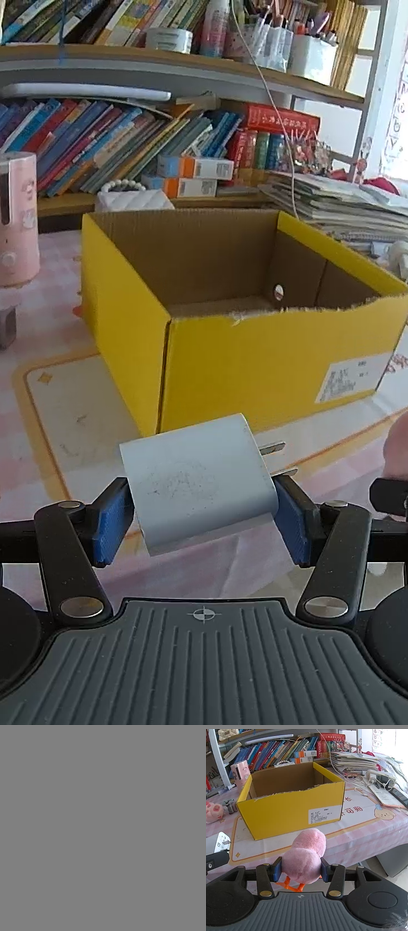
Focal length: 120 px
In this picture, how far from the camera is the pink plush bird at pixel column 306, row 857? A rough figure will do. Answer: 11 centimetres.
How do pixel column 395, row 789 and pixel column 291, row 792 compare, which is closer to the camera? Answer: Pixel column 291, row 792.
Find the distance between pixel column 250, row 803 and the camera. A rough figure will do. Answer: 21 centimetres.
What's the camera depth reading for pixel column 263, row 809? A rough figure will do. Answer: 23 centimetres.
